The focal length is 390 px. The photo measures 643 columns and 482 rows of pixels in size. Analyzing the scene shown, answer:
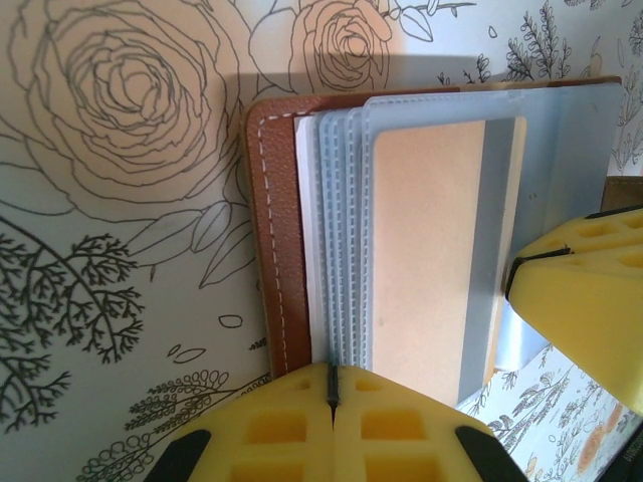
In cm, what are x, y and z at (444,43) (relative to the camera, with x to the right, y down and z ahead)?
(3.0, -5.0, 9.8)

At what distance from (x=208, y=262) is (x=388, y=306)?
0.042 meters

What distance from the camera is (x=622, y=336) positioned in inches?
3.55

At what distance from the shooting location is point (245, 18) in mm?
68

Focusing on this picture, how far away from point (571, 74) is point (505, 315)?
0.089 metres

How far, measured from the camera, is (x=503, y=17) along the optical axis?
10.9cm

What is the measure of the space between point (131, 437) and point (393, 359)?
0.060 meters

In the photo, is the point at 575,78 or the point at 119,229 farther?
the point at 575,78

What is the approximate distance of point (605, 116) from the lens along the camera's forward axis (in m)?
0.137

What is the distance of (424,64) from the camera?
0.313 ft

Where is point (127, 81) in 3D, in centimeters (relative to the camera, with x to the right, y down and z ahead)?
(-3.1, -2.5, 6.0)

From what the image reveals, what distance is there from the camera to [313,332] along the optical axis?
86 millimetres

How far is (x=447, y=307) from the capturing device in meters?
0.104

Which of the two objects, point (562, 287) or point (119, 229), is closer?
point (119, 229)

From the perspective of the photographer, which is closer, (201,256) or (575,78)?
(201,256)

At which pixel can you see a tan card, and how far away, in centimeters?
(426, 251), 9.3 centimeters

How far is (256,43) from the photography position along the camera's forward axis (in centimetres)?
7.0

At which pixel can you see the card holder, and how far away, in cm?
(276, 230), 7.5 cm

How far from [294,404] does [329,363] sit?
20 millimetres
